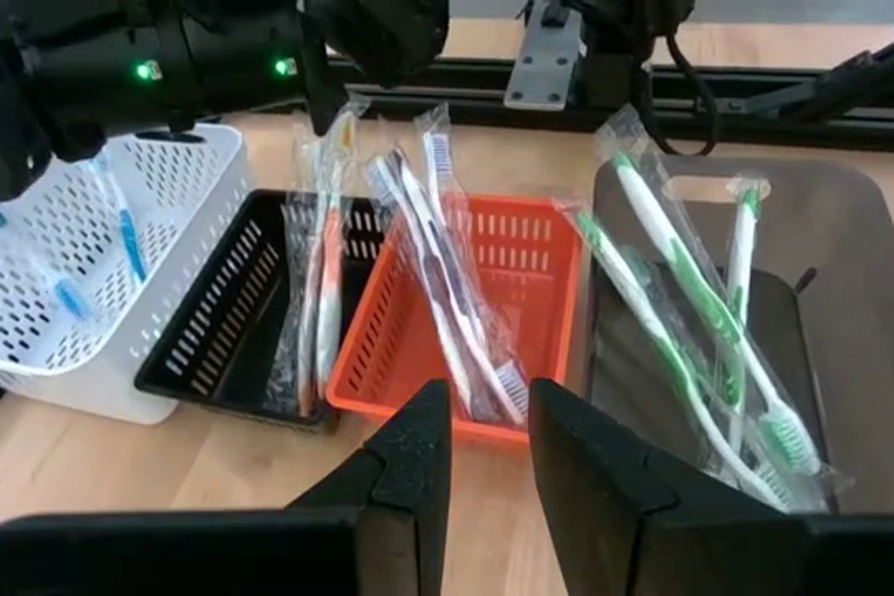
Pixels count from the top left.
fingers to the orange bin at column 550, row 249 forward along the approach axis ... 23 cm
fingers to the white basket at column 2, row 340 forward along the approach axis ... 22 cm
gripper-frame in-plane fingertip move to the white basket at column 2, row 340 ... 29 cm left and 9 cm down
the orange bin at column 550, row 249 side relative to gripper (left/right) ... Right
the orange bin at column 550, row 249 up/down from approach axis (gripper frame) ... 3 cm down
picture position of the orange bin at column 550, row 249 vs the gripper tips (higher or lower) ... Higher
